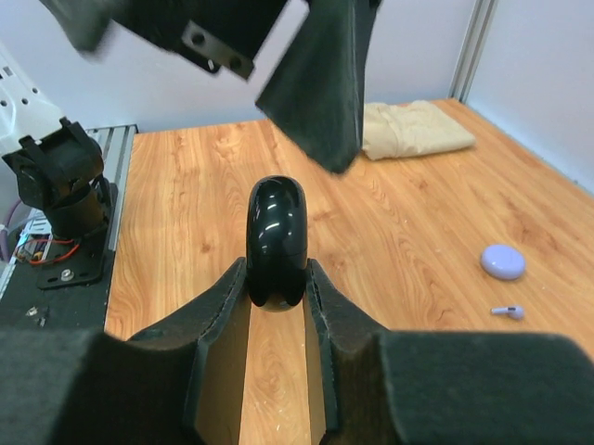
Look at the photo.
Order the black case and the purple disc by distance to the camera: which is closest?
black case
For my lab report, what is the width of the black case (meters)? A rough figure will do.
0.02
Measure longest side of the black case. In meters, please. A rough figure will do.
0.04
